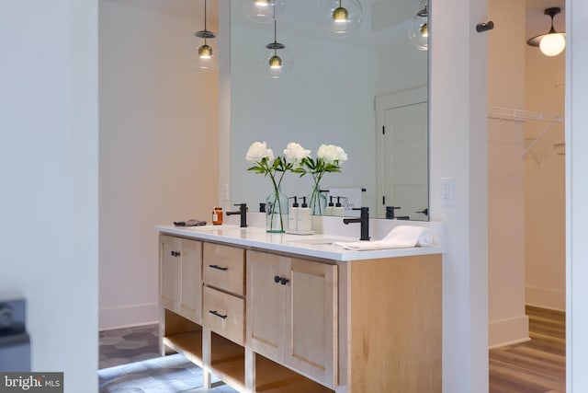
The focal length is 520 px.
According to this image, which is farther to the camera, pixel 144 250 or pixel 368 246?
pixel 144 250

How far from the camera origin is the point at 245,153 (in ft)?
11.9

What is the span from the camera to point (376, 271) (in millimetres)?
2006

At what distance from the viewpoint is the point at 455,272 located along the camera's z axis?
2215 millimetres

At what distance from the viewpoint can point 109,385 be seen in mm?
2844

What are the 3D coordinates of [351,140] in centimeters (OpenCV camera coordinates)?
(31, -30, 281)

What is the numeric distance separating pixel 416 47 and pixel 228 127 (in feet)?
5.56

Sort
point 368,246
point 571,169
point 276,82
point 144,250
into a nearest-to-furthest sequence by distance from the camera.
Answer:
1. point 571,169
2. point 368,246
3. point 276,82
4. point 144,250

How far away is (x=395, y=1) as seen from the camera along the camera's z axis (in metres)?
2.64

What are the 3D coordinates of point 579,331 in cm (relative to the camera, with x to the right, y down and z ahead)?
(68, 32, 123)

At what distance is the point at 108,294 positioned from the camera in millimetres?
4094

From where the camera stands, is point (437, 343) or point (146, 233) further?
point (146, 233)

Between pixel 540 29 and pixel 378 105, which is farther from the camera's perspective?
pixel 540 29

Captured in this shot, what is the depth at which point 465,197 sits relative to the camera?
218 centimetres

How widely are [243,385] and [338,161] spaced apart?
48.8 inches

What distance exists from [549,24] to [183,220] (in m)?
3.54

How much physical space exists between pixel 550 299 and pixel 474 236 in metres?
3.13

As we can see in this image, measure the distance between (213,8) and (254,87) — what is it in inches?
41.7

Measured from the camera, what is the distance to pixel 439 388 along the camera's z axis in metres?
2.22

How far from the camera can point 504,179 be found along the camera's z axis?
3.67m

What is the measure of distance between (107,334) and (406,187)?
2650 mm

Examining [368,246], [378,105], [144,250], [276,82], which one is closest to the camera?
[368,246]

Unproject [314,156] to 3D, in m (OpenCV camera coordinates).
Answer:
(0.12, -0.24, 3.04)
